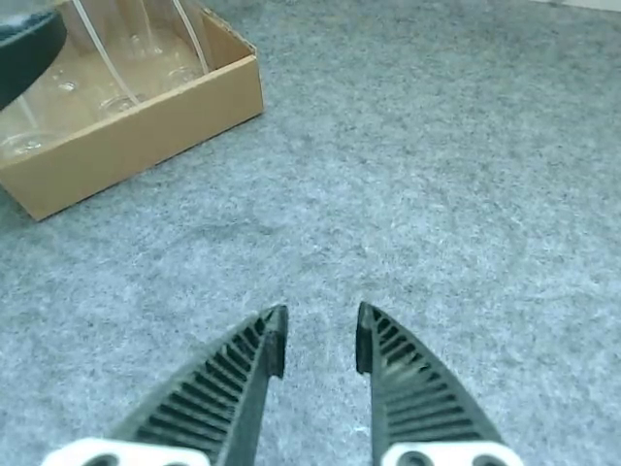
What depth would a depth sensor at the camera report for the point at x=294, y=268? About 22.0 cm.
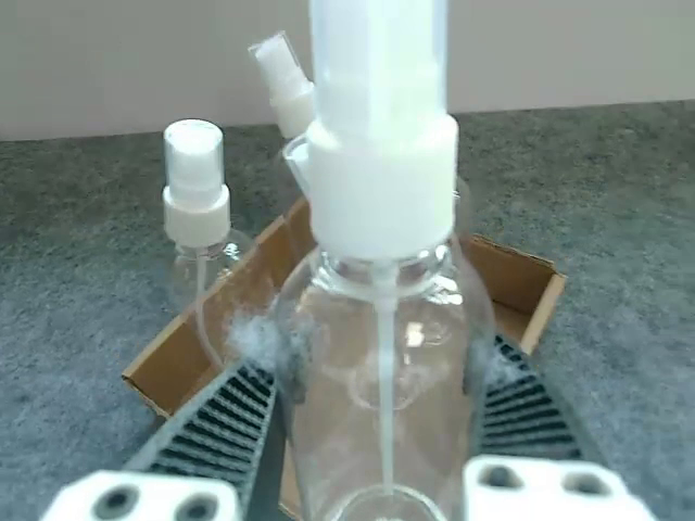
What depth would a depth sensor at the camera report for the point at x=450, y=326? About 8.0 cm.
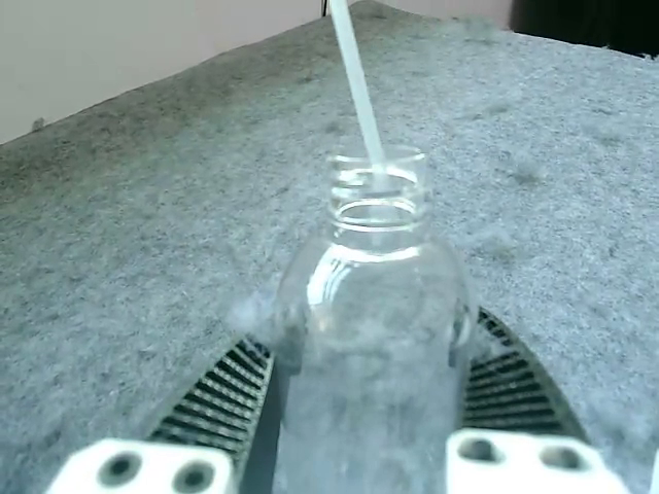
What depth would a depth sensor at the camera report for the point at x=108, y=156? About 37.5 cm.
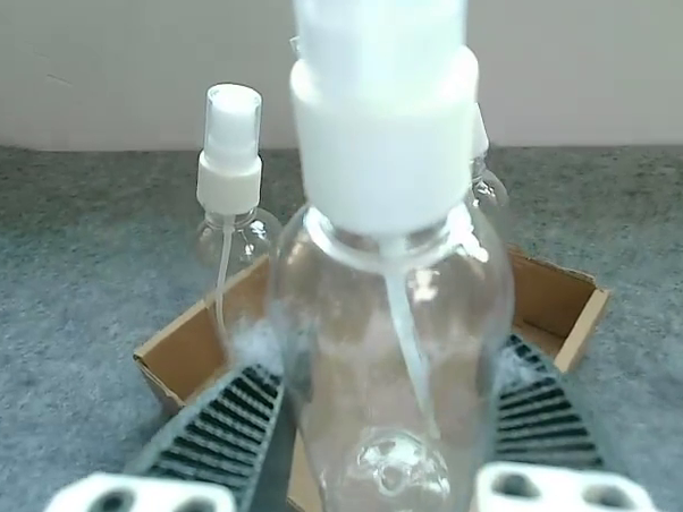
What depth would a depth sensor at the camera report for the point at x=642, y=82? About 36.3 cm.
